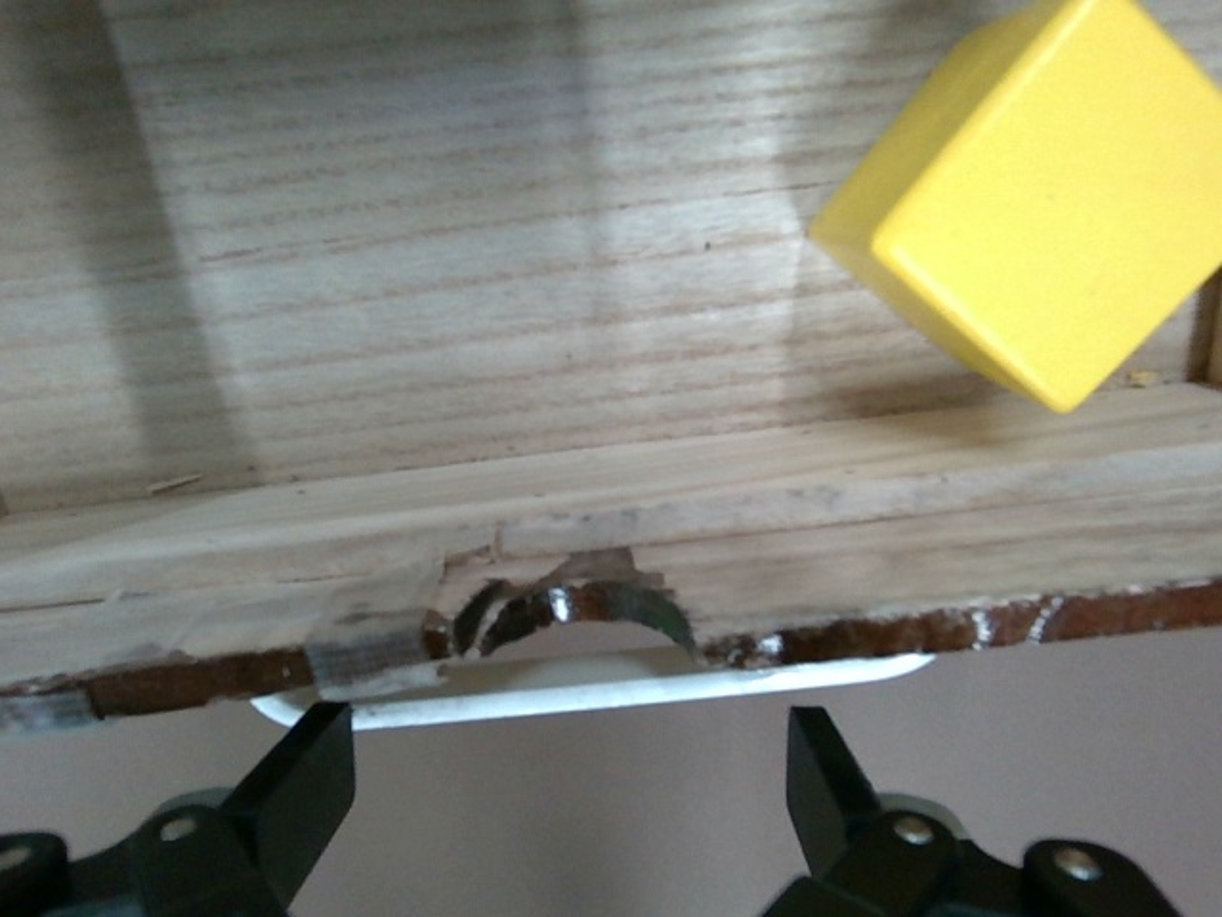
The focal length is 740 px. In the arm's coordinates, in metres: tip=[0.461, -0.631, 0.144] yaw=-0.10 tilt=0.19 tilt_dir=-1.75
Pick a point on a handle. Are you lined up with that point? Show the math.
Handle: at (592, 690)
Going straight down, the gripper lands at: (573, 720)
Error right in the image ≈ 0.005 m
Error up in the image ≈ 0.009 m
Image right, in the arm's axes = (cos(yaw), sin(yaw)) = (cos(-0.10), sin(-0.10)) = (0.995, -0.100)
Image up, in the arm's axes = (-sin(yaw), cos(yaw)) = (0.100, 0.995)
Move = error right * image right + error up * image up = 0.005 * (0.995, -0.100) + 0.009 * (0.100, 0.995) = (0.006, 0.008) m
Goal = tip + move = (0.461, -0.631) + (0.006, 0.008) = (0.467, -0.623) m
Distance to move = sqrt(0.006^2 + 0.008^2) = 0.010 m
Lined up (within 0.02 m)? 0.010 < 0.02, so yes
